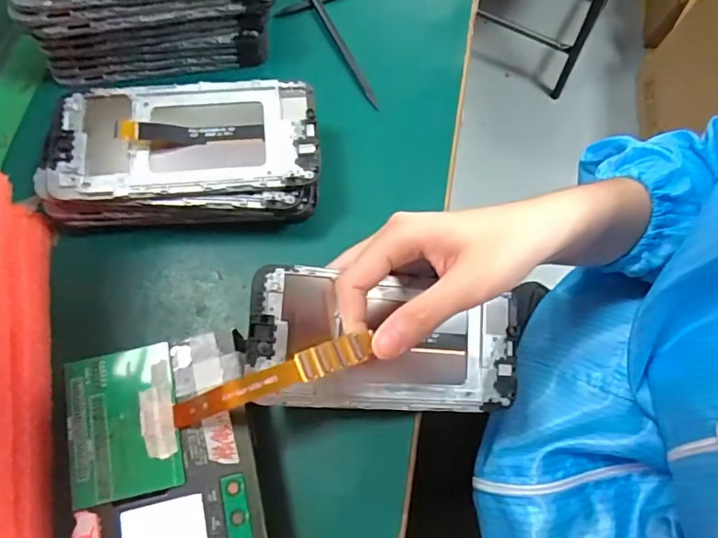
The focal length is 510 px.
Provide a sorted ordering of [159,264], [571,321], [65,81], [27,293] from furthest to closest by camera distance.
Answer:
[571,321]
[65,81]
[159,264]
[27,293]

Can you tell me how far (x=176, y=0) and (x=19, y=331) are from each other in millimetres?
224

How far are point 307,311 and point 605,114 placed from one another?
4.297ft

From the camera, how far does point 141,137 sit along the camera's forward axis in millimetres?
303

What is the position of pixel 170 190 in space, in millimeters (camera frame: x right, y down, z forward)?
(-110, -46, 295)

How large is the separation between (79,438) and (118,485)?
33 millimetres

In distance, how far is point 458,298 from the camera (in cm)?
25.5

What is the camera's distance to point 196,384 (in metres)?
0.274

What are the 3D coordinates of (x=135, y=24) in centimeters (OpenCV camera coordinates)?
(-14.7, -16.0, 33.0)

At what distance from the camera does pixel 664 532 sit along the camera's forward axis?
31.1cm

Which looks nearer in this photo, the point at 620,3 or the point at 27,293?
the point at 27,293

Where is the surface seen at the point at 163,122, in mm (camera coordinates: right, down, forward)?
(-120, -90, 310)

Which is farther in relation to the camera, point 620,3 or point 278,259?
point 620,3

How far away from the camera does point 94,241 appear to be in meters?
0.336

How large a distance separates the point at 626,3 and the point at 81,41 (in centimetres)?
146.1

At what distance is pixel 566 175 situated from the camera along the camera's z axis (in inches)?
53.46

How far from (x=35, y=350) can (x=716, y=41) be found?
1.287 m

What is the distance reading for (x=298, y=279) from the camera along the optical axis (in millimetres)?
279

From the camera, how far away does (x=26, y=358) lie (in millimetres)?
285

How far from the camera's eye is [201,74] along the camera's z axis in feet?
1.247

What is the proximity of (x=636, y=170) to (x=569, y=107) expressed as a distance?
1.073 metres

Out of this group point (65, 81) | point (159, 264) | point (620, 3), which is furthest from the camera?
point (620, 3)

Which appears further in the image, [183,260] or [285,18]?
[285,18]
